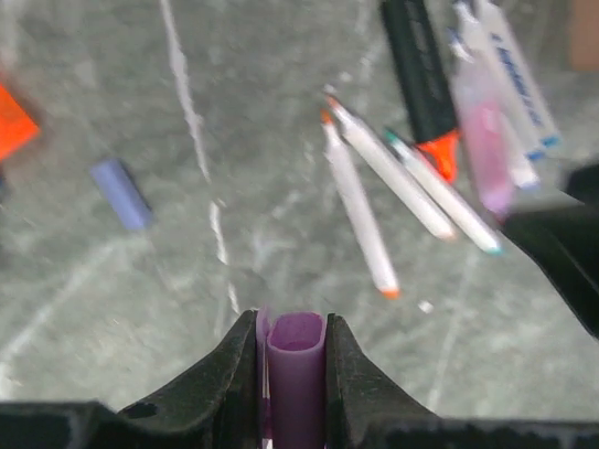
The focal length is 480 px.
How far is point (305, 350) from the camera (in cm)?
11.0
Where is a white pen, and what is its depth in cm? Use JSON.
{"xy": [360, 137], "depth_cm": 24.5}
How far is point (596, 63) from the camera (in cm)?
27.6
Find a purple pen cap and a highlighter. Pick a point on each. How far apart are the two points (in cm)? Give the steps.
Purple pen cap: at (298, 330), depth ≈ 12.4 cm
Highlighter: at (418, 68), depth ≈ 23.7 cm
Offset across the image ≈ 12.8 cm
Depth offset = 23.7 − 12.4 = 11.3 cm
Straight-line distance = √(offset across the image² + depth offset²) = √(12.8² + 11.3²) = 17.1 cm
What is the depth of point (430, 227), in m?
0.28
